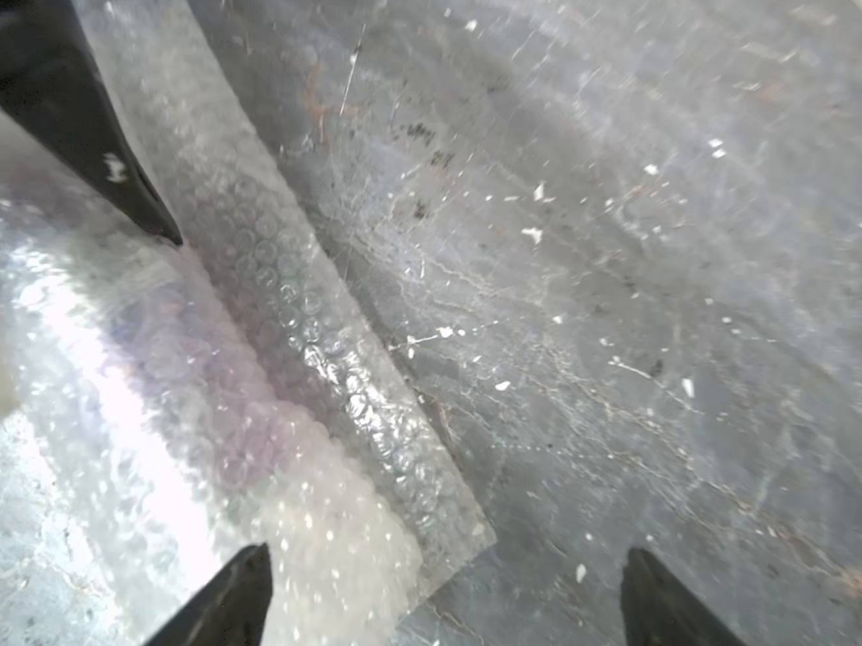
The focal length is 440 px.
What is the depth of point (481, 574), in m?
0.19
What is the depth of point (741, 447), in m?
0.23
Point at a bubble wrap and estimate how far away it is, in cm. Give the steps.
Pixel: (220, 183)
Edge pixels: (116, 1), (450, 576)
Apparent size = √((450 - 116)² + (576 - 1)²) = 665 px
Real size ≈ 31.8 cm
Distance from the camera = focal length × real size / apparent size = 440 × 31.8 / 665 = 21.0 cm
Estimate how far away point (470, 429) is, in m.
0.21
